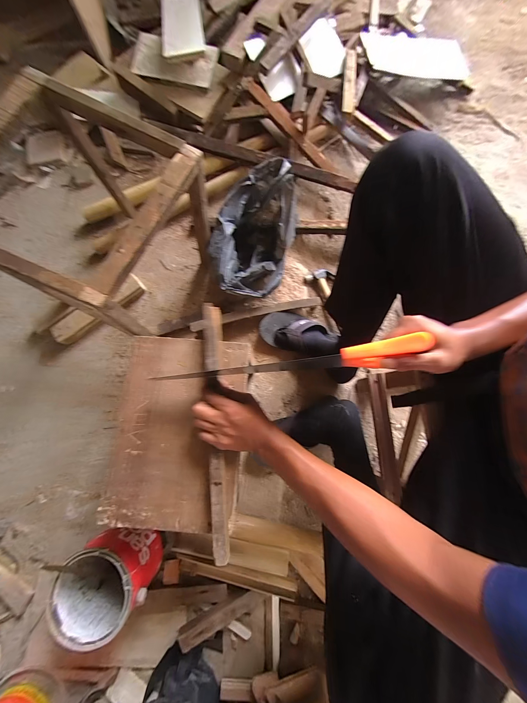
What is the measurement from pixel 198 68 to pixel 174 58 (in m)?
0.08

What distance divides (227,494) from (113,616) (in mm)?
397

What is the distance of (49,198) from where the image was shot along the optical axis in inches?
31.40

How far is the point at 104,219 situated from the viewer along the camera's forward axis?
0.76 metres

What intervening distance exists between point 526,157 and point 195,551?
158.0 cm

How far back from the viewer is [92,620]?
462 millimetres

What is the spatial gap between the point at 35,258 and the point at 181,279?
0.44 metres

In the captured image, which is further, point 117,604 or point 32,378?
point 32,378

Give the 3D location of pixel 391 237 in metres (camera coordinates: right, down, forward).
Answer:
(0.251, -0.224, 0.478)

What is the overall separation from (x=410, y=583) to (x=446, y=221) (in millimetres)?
530

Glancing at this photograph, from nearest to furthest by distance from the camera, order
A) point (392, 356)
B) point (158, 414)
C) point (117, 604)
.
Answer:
point (392, 356), point (158, 414), point (117, 604)

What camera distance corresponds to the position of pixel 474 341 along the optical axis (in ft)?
1.02

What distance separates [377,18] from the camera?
2.921 feet

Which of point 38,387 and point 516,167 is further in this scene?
point 516,167

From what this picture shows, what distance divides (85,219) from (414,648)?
1151 millimetres

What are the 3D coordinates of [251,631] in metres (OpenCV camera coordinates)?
(-0.026, 0.615, 0.537)

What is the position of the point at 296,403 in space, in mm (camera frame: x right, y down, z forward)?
(92, 145, 674)

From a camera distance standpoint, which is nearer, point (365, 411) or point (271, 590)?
point (271, 590)

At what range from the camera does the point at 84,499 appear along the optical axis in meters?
0.60

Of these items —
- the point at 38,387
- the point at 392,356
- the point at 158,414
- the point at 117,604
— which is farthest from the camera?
the point at 38,387

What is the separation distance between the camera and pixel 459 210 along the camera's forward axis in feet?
1.37

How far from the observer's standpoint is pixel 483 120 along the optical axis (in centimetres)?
88.6

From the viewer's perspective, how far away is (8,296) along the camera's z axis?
0.73 m
